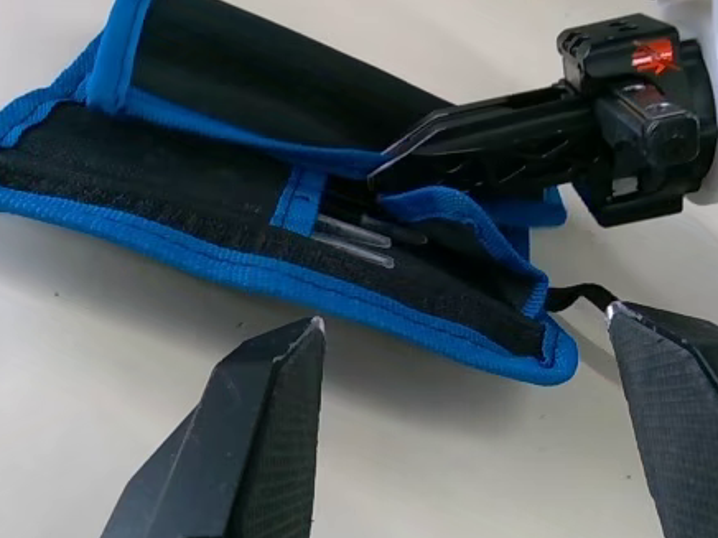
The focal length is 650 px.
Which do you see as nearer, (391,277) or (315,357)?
(315,357)

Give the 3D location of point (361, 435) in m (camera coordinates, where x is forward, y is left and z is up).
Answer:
(0.162, -0.001, -0.041)

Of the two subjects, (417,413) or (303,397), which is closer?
(303,397)

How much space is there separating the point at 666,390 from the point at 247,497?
0.168 ft

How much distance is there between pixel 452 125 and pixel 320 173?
0.045m

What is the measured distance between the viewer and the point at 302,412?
0.081 m

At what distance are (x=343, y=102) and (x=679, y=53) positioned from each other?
106 mm

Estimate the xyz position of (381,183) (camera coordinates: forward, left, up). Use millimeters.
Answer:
(208, -7, 28)

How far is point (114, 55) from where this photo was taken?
20.2 cm

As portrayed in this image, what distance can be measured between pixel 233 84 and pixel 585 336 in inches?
5.72

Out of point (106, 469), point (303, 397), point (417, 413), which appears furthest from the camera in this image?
point (417, 413)

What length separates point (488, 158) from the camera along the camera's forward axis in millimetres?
196

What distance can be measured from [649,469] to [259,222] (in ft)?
0.399

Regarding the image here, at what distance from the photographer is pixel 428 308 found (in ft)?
0.579

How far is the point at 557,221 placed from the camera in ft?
0.759

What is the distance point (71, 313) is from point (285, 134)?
0.089m

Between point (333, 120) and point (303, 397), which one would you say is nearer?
point (303, 397)

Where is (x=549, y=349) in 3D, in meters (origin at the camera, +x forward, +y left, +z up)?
(0.182, -0.054, -0.023)

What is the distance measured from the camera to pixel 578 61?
0.185m

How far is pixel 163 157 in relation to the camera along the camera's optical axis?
190mm

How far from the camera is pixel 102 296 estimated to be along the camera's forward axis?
0.159 metres

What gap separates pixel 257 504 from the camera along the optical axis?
0.207 feet

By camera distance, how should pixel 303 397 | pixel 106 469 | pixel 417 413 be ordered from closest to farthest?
pixel 303 397
pixel 106 469
pixel 417 413
